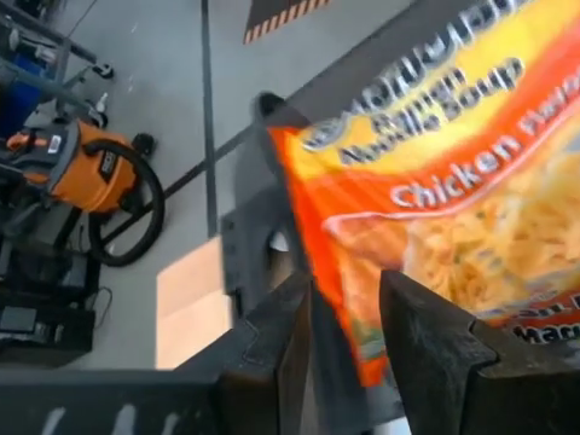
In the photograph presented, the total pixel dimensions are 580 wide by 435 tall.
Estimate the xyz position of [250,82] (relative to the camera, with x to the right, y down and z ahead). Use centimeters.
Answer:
(-18.6, -65.1, 191.2)

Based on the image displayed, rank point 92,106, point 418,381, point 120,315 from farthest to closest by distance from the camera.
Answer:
1. point 92,106
2. point 120,315
3. point 418,381

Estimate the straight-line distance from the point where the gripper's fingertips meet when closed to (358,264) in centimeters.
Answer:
3.4

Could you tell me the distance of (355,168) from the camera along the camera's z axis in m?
0.147

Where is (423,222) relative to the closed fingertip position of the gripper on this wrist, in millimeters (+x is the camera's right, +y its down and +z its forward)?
(29, -18, 26)

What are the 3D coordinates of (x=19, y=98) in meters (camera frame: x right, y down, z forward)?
(-1.820, -0.806, 2.759)

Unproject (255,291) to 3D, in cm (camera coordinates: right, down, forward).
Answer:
(-2.0, 4.5, 23.8)

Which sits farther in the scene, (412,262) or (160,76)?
(160,76)

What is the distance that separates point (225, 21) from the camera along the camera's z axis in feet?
7.489

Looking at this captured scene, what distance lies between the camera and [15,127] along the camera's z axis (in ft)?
9.177

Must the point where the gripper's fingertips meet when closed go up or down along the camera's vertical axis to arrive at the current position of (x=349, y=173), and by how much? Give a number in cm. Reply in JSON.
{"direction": "up", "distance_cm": 3.7}

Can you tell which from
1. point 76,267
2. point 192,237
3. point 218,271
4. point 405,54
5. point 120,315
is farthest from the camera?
point 76,267

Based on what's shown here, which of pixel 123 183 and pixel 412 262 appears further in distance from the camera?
pixel 123 183

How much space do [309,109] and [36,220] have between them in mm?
3249

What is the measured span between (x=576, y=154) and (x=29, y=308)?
2.420 metres

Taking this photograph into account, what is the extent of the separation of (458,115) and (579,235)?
54 mm

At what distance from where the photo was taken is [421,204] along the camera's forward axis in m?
0.135

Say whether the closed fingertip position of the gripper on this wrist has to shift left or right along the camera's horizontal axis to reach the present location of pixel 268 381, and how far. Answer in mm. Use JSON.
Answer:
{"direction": "left", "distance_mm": 20}

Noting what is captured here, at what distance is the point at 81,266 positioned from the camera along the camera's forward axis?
7.624 feet

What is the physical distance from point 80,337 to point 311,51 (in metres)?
1.874

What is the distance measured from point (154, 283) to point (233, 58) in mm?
1221

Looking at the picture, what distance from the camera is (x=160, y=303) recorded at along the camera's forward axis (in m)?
0.343

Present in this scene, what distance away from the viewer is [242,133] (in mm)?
1828

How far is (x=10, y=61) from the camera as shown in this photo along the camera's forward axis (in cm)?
274.1

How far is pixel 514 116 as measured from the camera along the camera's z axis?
122 mm

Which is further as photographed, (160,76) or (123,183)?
(160,76)

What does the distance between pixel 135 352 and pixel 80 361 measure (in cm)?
53.5
